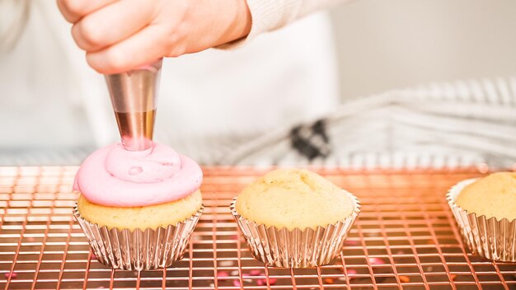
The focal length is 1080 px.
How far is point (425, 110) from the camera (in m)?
0.80
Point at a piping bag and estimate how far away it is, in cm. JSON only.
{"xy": [135, 104], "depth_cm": 53.9}
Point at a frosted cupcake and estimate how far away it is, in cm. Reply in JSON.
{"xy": [138, 206], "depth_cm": 59.1}
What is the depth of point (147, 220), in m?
0.59
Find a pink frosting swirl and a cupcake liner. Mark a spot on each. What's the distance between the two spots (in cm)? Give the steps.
Pink frosting swirl: pixel (136, 176), depth ≈ 57.9 cm
Cupcake liner: pixel (296, 240), depth ≈ 60.3 cm
Offset across the image ≈ 9.3 cm
Depth offset = 60.3 - 57.9 = 2.4 cm
Distance = √(offset across the image² + depth offset²) = √(9.3² + 2.4²) = 9.6 cm
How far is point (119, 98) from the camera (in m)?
0.54
